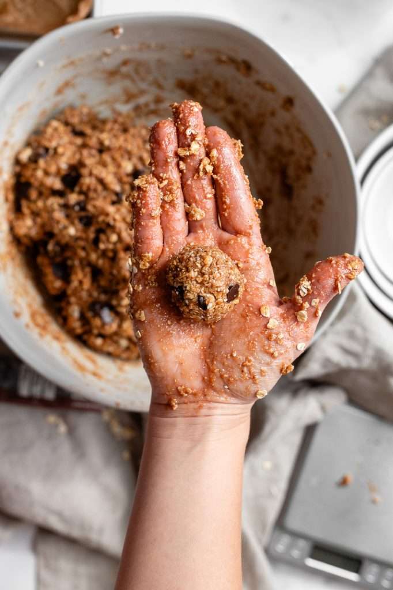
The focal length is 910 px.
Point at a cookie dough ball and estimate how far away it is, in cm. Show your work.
Pixel: (204, 283)
Opposite edges: (177, 253), (230, 310)
Size in the image = √((230 - 177)² + (310 - 253)²) = 78 px
Real size ≈ 4.1 cm
Depth = focal length × real size / size in the image = 910 × 4.1 / 78 = 47.8 cm
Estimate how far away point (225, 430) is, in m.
0.522
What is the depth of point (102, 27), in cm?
56.2
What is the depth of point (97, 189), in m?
0.606
